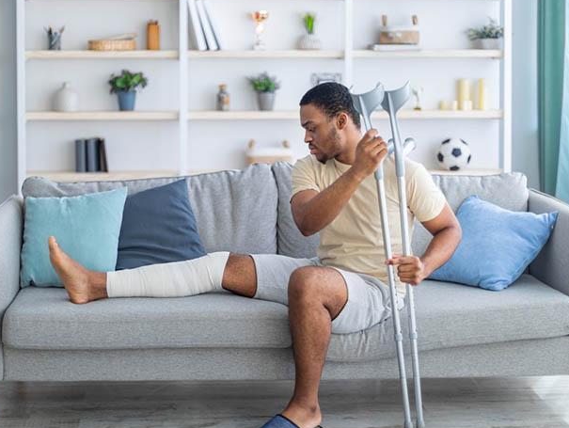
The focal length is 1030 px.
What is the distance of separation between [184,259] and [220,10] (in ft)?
10.6

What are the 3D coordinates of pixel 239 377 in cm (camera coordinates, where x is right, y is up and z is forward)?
(-14, -49, 309)

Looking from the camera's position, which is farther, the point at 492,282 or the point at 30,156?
the point at 30,156

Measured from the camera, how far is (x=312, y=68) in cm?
644

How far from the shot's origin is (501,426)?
311cm

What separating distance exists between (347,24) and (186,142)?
1.20 m

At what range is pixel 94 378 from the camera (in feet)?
10.1

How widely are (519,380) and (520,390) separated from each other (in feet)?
0.42

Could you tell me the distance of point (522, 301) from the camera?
3.15 m

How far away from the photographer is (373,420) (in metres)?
3.16

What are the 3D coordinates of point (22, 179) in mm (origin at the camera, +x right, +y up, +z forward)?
(-1608, 213, 6283)

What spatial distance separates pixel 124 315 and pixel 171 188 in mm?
695

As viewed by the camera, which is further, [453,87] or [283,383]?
[453,87]

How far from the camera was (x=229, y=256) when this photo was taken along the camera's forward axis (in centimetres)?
326

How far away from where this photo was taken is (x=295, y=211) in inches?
123

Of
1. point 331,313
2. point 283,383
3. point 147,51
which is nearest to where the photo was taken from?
point 331,313

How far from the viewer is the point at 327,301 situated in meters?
2.96

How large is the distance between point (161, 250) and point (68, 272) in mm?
424

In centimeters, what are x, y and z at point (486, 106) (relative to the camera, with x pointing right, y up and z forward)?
(126, 67, 645)

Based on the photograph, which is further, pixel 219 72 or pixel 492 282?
pixel 219 72

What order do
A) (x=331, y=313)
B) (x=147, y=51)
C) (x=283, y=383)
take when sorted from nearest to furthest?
(x=331, y=313) < (x=283, y=383) < (x=147, y=51)

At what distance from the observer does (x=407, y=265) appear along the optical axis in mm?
2893

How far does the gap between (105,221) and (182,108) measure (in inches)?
111
